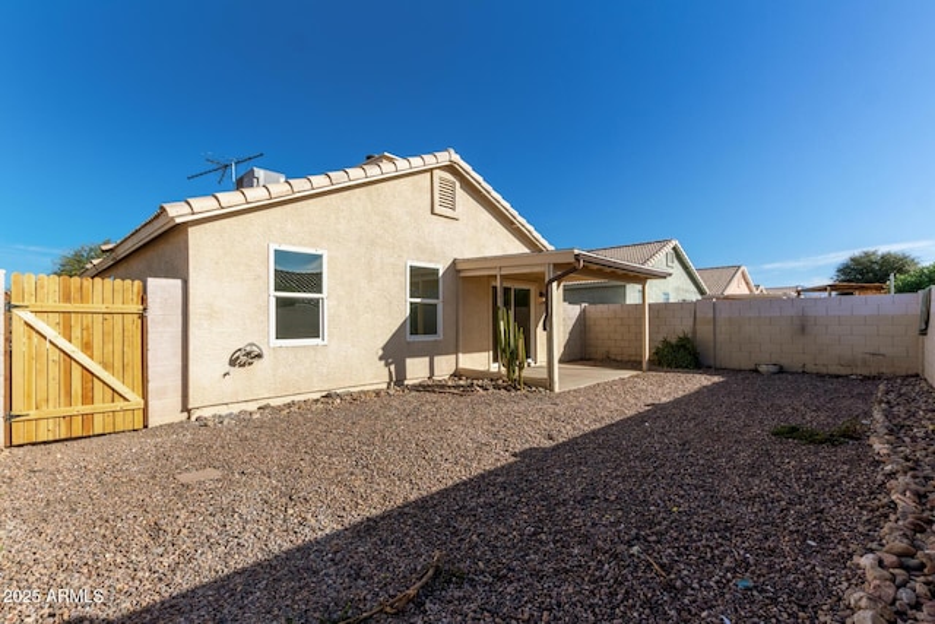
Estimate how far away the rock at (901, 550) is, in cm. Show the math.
Endpoints: (884, 546), (915, 554)
True span ≈ 18.1 cm
Span in pixels = √((915 - 884)² + (554 - 546)²) = 32 px
Focal length ≈ 440 px
Distance from the camera = focal length × true span / span in pixels = 440 × 18.1 / 32 = 248.9 cm
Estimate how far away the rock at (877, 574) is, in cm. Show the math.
Endpoints: (864, 574), (893, 576)
True span ≈ 14.8 cm
Span in pixels = √((893 - 864)² + (576 - 574)²) = 29 px
Distance from the camera = focal length × true span / span in pixels = 440 × 14.8 / 29 = 224.6 cm
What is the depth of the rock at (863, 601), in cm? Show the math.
Endpoints: (848, 603), (882, 603)
True span ≈ 15.6 cm
Span in pixels = 882 - 848 = 34 px
Distance from the camera = focal length × true span / span in pixels = 440 × 15.6 / 34 = 201.9 cm
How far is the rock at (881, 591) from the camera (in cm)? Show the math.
Endpoints: (869, 591), (897, 591)
True span ≈ 13.3 cm
Span in pixels = 897 - 869 = 28 px
Distance from the camera = focal length × true span / span in pixels = 440 × 13.3 / 28 = 209.0 cm
